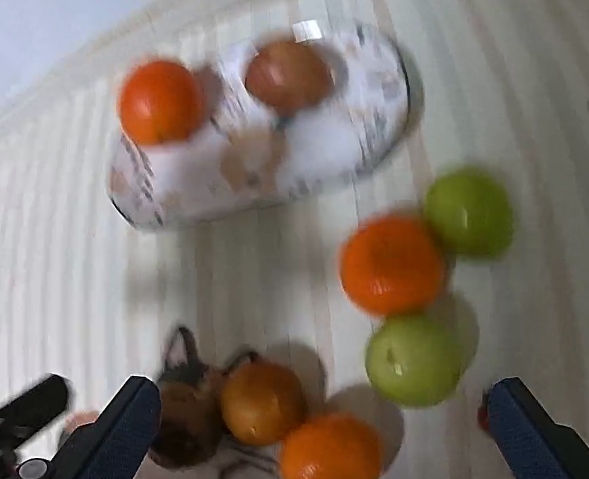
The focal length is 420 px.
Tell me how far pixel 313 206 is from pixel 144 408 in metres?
0.236

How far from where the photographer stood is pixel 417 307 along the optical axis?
23.8 centimetres

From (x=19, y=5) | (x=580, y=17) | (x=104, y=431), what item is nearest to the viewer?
(x=104, y=431)

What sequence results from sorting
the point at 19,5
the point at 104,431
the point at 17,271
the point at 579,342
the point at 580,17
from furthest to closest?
1. the point at 17,271
2. the point at 19,5
3. the point at 580,17
4. the point at 579,342
5. the point at 104,431

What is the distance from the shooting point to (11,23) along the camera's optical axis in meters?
0.360

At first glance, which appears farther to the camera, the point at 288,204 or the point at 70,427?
the point at 70,427

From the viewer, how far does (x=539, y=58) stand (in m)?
0.278

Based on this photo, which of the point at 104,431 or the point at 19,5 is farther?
the point at 19,5

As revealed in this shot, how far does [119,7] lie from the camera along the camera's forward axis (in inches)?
15.40

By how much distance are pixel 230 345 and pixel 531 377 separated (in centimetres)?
21.9

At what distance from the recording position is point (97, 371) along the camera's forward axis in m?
0.359

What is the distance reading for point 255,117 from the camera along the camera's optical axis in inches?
13.84

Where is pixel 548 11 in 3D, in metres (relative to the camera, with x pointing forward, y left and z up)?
(0.284, -0.221, 0.209)

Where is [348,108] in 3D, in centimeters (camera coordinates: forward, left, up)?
(32.0, -4.2, 10.4)

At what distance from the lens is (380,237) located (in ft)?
0.801

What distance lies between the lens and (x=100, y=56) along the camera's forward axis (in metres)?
0.443

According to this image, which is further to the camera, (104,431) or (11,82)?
(11,82)

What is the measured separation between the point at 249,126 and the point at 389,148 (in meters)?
0.122

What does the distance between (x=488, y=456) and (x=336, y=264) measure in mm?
172

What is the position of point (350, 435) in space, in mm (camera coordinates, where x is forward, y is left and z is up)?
(224, -32, -114)

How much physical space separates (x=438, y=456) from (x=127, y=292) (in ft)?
0.969

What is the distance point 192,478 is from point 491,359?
0.249 m

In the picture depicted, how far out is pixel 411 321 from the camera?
22.4 cm
